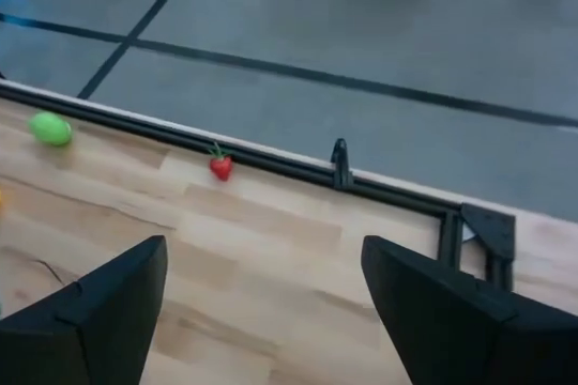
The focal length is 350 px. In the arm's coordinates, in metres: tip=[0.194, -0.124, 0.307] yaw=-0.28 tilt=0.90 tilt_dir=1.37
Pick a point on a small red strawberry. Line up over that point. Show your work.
Small red strawberry: at (219, 162)
Spot straight below the gripper: (281, 357)
Error right in the picture ≈ -0.073 m
Error up in the picture ≈ 0.247 m
Picture right, in the arm's axes = (cos(yaw), sin(yaw)) = (cos(-0.28), sin(-0.28)) = (0.961, -0.276)
Picture up, in the arm's axes = (-sin(yaw), cos(yaw)) = (0.276, 0.961)
Move = error right * picture right + error up * picture up = -0.073 * (0.961, -0.276) + 0.247 * (0.276, 0.961) = (-0.002, 0.258) m
New position = tip + move = (0.194, -0.124) + (-0.002, 0.258) = (0.192, 0.134) m
Length of the move = sqrt((-0.002)^2 + 0.258^2) = 0.258 m
Lined up already (within 0.02 m)? 0.258 >= 0.02, so no
